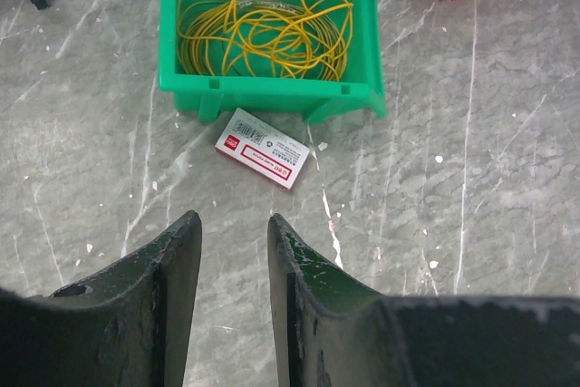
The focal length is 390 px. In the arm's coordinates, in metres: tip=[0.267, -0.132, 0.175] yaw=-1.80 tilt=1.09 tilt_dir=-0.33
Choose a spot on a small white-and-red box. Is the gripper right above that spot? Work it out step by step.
Small white-and-red box: at (252, 142)
Going straight down, the gripper lands at: (202, 233)
Gap right in the image ≈ 0.036 m
Gap up in the image ≈ 0.072 m
Image right, in the arm's axes = (cos(yaw), sin(yaw)) = (cos(-1.80), sin(-1.80)) = (-0.227, -0.974)
Image up, in the arm's axes = (-sin(yaw), cos(yaw)) = (0.974, -0.227)
Move = gap right × image right + gap up × image up = 0.036 × (-0.227, -0.974) + 0.072 × (0.974, -0.227) = (0.062, -0.051) m
Goal = tip + move = (0.267, -0.132) + (0.062, -0.051) = (0.329, -0.183) m
Distance to move = √(0.062² + (-0.051)²) = 0.080 m
Lined up (within 0.02 m)? 0.080 ≥ 0.02, so no
